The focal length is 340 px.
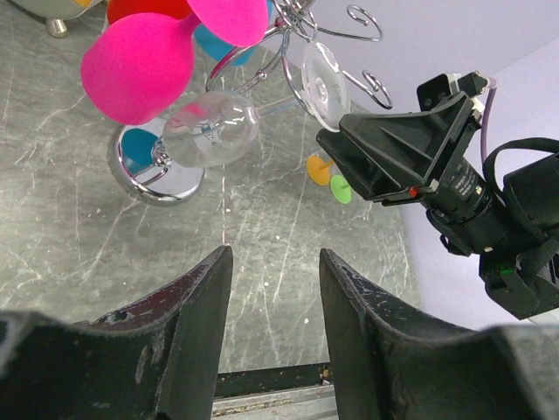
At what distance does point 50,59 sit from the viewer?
18.63 inches

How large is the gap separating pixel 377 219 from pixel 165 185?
57.8cm

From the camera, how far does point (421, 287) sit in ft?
3.030

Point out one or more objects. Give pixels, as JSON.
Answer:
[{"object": "clear wine glass", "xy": [214, 131]}]

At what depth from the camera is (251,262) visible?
0.580 meters

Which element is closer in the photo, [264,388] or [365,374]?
[365,374]

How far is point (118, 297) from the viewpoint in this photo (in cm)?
43.0

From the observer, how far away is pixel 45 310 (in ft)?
1.237

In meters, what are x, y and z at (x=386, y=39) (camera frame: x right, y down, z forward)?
(0.258, -0.412, 0.810)

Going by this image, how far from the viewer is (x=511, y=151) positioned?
0.831 m

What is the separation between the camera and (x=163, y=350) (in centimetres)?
6.7

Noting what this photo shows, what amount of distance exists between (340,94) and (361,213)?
60.2 cm

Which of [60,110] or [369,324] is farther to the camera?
[60,110]

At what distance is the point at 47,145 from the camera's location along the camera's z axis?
0.434 metres

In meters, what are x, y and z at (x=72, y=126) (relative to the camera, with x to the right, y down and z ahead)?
(-0.282, -0.117, 0.463)

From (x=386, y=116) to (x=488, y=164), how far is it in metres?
0.118

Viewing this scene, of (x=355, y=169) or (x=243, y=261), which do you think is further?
(x=243, y=261)

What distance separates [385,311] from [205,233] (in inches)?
18.96
